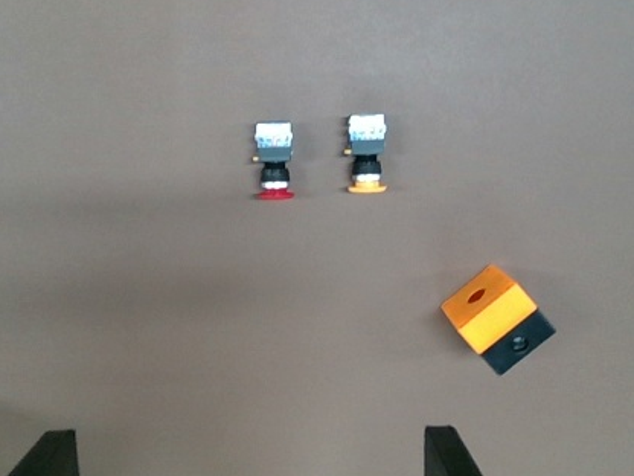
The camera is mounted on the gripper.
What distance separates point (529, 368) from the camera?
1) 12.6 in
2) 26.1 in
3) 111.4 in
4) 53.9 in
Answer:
2
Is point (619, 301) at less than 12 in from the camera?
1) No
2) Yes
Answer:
1
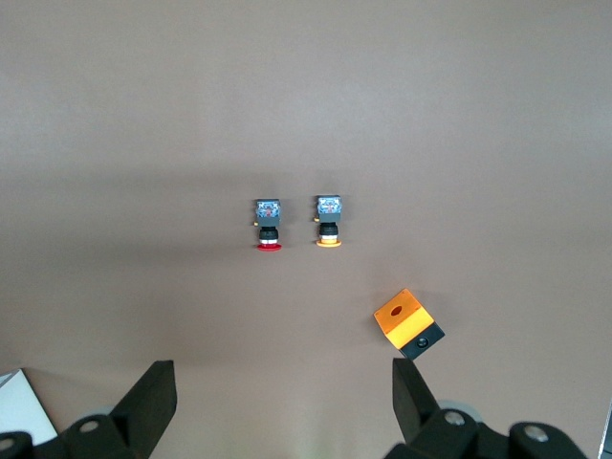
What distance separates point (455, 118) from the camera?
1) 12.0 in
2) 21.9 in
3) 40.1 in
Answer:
2
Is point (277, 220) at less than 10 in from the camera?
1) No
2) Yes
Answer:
1
